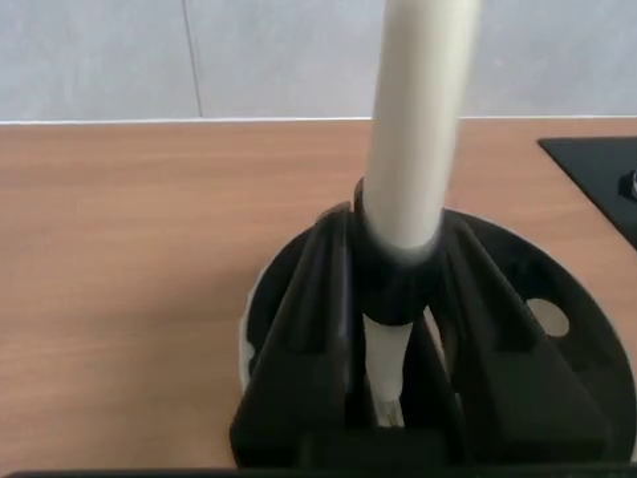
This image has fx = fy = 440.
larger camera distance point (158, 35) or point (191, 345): point (158, 35)
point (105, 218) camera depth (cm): 44
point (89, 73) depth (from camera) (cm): 57
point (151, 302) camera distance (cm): 37
